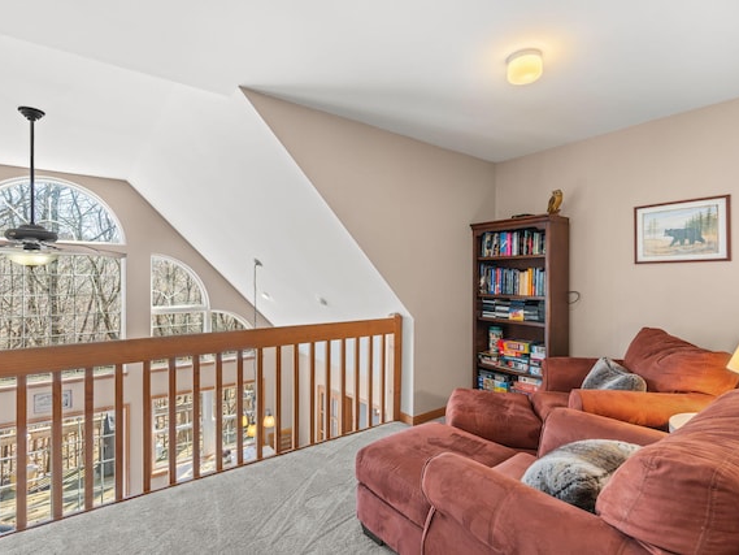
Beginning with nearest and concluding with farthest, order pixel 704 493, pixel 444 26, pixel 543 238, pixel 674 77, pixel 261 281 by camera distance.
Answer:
pixel 704 493, pixel 444 26, pixel 674 77, pixel 543 238, pixel 261 281

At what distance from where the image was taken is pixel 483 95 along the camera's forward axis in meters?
2.40

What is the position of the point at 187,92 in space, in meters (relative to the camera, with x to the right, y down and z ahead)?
(-1.18, -1.20, 2.50)

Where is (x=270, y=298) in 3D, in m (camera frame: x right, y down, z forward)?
(-1.34, 0.28, 5.25)

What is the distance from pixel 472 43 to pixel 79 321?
543 centimetres

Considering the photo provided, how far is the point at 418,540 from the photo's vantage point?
146 centimetres

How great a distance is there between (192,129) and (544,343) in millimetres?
3238

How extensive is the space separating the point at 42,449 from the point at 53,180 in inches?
131

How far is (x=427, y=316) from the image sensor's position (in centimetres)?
331

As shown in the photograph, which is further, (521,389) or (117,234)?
(117,234)

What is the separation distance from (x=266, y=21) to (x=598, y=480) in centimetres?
212

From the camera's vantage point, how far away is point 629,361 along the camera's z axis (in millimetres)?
2523

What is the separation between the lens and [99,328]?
497 cm

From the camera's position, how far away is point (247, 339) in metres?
2.39

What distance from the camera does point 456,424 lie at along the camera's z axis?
6.96 ft

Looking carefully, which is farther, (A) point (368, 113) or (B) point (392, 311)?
(B) point (392, 311)

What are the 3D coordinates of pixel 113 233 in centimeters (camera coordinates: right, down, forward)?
(-332, -57, 496)

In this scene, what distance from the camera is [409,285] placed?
10.5 ft

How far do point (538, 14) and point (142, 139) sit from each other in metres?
3.31

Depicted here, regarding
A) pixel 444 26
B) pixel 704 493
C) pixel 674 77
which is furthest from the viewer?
pixel 674 77

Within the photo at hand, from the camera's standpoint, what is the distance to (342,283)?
3.51m

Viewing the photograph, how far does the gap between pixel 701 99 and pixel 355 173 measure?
7.31 ft

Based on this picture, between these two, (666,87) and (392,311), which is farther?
(392,311)
